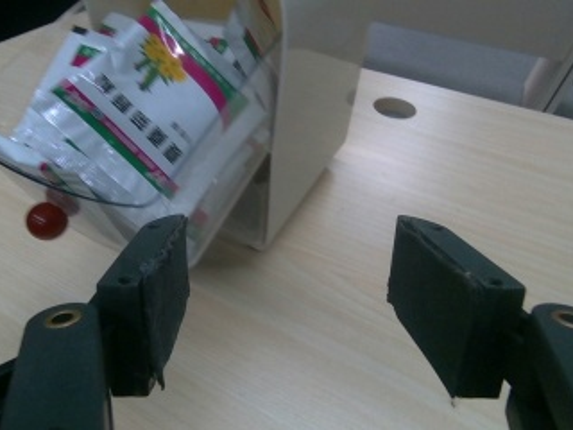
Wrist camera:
Could you estimate how far the small red knob located at 45,221 is from the camera? About 15.8 cm.
In this picture, how far from the camera is the spot at pixel 475,407? About 23.2 cm.
Determine the additional camera distance of the spot at pixel 396,81 over the spot at pixel 25,151. About 37.0 cm.
Estimate how far the spot at pixel 475,51 lies from the small red knob located at 45,221 in the physical scene. About 247.7 cm.
Depth estimate for the spot at pixel 131,189, please. About 14.7 cm.
